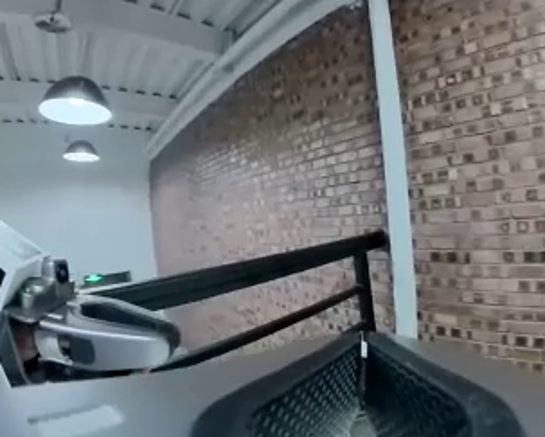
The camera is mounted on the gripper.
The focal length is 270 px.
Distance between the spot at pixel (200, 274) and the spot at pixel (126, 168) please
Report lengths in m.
Roughly 4.693 meters.
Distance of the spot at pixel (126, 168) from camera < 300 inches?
yes
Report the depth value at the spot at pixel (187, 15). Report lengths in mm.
The depth is 2177 millimeters.
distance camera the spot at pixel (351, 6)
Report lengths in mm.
The spot at pixel (351, 6) sits about 1272 millimeters away.
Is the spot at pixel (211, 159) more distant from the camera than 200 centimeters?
yes
